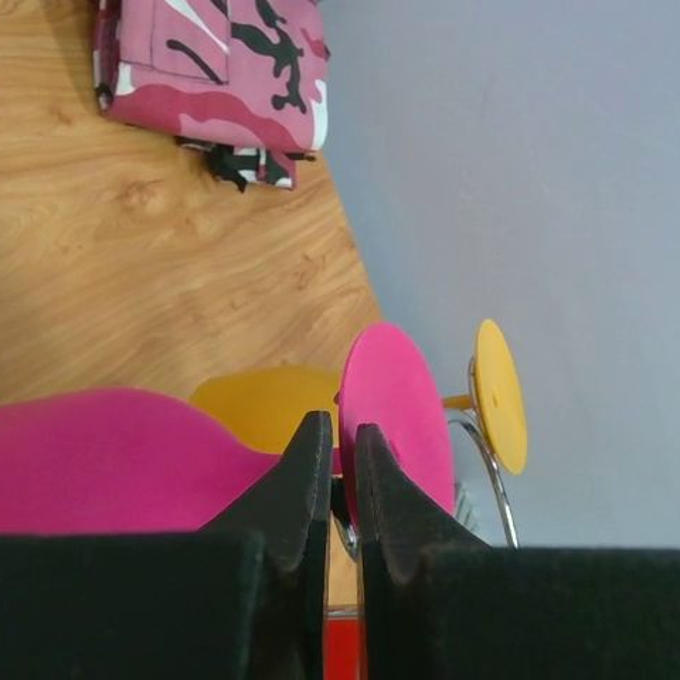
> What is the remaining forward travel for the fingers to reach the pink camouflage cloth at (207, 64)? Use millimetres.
Something like 380 millimetres.
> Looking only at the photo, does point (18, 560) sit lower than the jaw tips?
Yes.
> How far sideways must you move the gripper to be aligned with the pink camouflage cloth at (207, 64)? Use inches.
About 4.4 inches to the left.
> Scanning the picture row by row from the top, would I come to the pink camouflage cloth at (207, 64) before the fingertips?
Yes.
